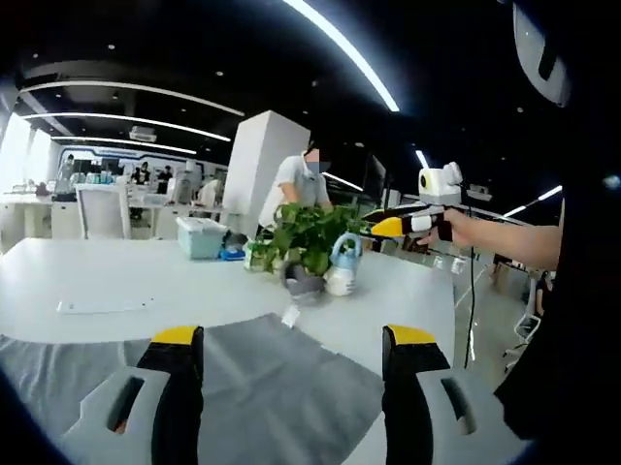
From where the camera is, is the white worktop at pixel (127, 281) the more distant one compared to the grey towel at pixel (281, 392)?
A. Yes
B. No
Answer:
A
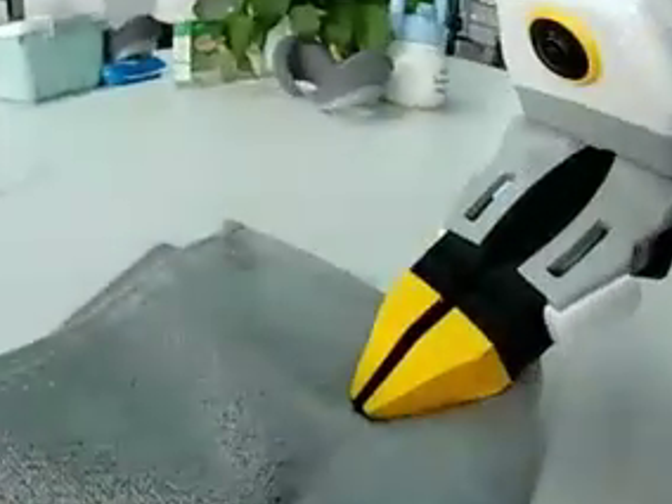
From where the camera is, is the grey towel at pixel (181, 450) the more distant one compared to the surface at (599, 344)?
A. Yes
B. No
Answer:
B
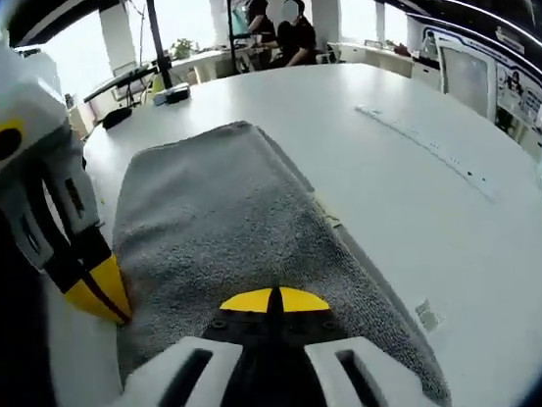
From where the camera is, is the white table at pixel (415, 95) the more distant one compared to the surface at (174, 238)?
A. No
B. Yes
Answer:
B
